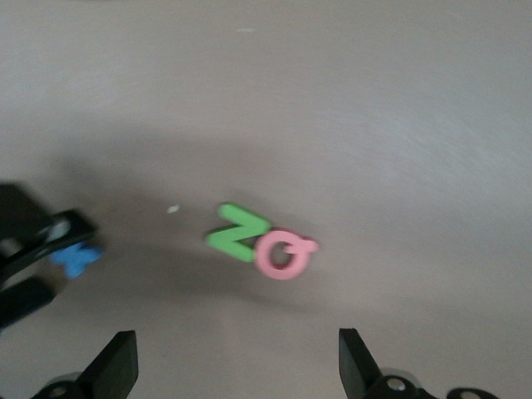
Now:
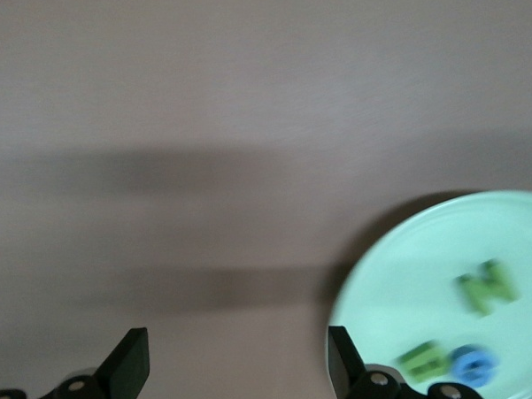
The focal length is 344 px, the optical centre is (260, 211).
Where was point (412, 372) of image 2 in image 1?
out of view
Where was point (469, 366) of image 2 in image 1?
out of view
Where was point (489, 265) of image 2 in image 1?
out of view
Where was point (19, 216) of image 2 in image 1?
[435, 199]
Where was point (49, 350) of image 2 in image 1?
[396, 347]
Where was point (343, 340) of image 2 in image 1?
on the gripper
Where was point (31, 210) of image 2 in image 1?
[452, 196]
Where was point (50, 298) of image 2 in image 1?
[425, 293]
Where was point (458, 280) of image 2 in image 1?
out of view
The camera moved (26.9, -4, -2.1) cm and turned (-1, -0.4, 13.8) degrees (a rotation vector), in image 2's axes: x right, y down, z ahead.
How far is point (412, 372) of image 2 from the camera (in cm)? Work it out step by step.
Same point in image 1: out of view, so can't triangulate
Depth ~ 24.7 cm
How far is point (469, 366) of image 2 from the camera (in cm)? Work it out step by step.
Same point in image 1: out of view, so can't triangulate
Depth ~ 24.6 cm
